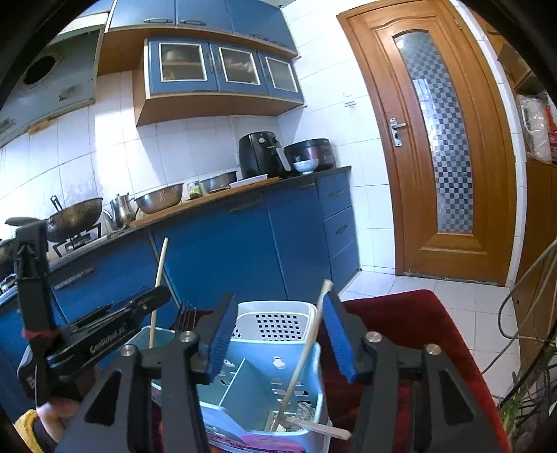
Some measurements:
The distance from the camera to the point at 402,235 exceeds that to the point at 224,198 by 52 centimetres.
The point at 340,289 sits 139 centimetres from the camera.
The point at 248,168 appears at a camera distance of 116 centimetres.
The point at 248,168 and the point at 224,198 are 50 centimetres apart.
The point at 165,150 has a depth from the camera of 100 centimetres.
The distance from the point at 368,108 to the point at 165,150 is 126 centimetres.
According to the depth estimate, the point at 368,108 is 109 centimetres from the camera.
